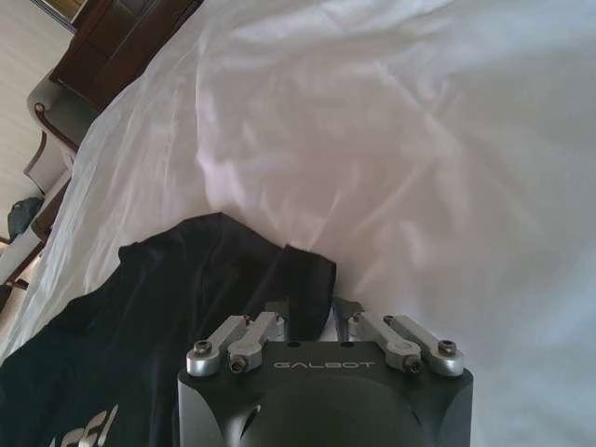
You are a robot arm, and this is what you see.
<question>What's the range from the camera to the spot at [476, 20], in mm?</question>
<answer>~265 millimeters</answer>
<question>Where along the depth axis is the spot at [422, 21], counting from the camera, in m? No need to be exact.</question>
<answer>~0.31 meters</answer>
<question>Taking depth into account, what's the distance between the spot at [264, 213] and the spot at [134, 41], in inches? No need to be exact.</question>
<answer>~108 inches</answer>
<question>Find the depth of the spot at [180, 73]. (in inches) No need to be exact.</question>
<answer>~33 inches</answer>
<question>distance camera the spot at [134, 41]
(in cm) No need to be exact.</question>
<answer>~251 centimeters</answer>
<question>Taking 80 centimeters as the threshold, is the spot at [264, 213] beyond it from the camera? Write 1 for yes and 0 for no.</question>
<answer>0</answer>
